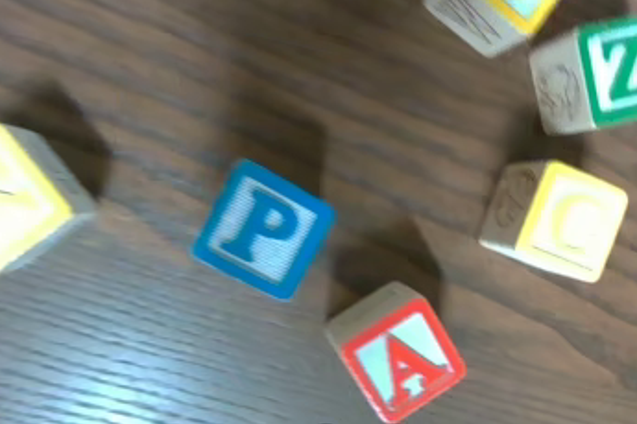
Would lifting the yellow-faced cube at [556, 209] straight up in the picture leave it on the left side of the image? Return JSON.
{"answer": "no"}
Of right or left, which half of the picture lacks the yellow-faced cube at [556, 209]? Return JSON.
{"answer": "left"}
